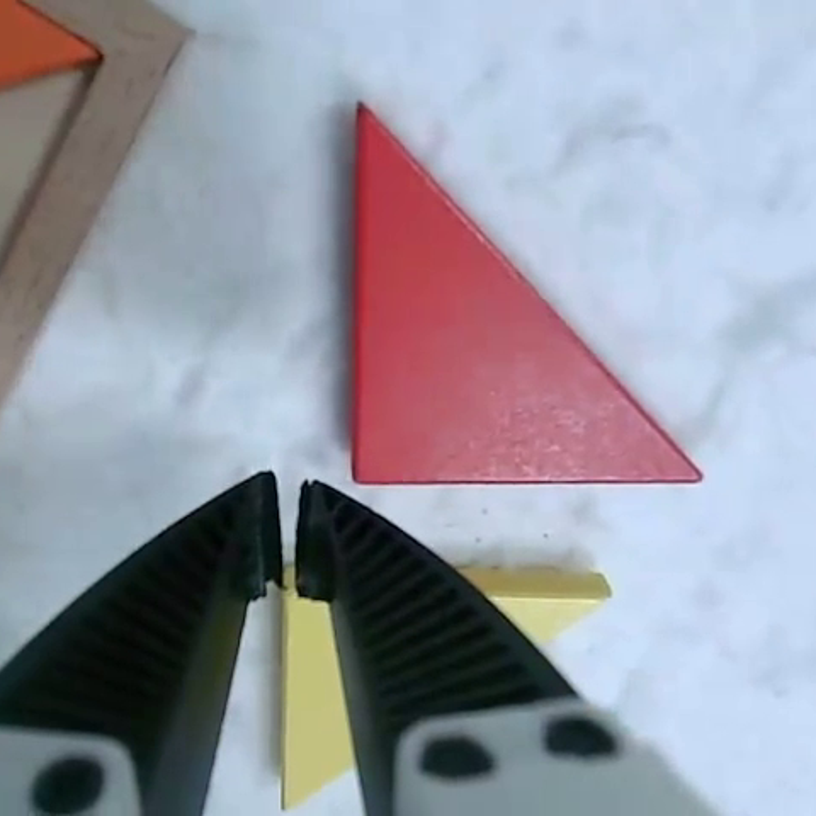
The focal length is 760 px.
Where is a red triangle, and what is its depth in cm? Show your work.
Position in the image: (475, 374)
Opposite edges: (352, 456), (535, 288)
Size in the image = √((535 - 352)² + (456 - 288)²) = 248 px
Real size ≈ 4.4 cm
Depth = focal length × real size / size in the image = 760 × 4.4 / 248 = 13.5 cm
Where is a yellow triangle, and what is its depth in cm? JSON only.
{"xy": [527, 597], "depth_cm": 15.7}
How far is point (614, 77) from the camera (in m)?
0.13
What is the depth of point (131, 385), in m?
0.15
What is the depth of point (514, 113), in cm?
12.8
